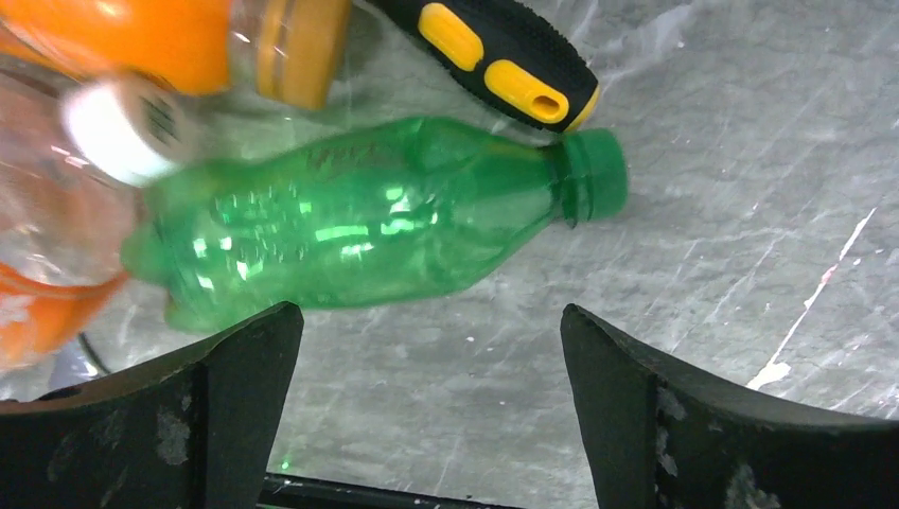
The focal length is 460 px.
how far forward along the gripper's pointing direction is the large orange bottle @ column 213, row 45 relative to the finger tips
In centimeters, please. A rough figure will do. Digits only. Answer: 4
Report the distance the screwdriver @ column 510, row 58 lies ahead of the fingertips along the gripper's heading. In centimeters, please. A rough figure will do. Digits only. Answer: 5
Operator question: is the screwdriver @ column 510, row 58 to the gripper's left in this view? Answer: no
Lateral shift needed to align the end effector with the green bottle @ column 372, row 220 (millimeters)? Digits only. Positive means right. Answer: -16
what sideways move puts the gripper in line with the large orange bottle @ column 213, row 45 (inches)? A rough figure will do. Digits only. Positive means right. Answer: -2
